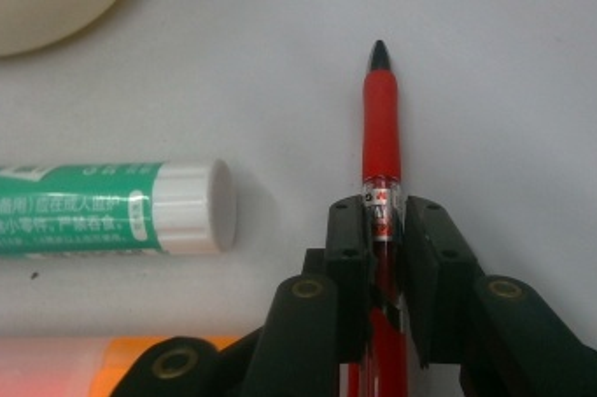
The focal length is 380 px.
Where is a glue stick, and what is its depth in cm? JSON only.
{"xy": [128, 207], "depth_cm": 9.1}
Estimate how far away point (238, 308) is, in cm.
10.7
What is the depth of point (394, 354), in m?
0.080
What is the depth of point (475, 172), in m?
0.123
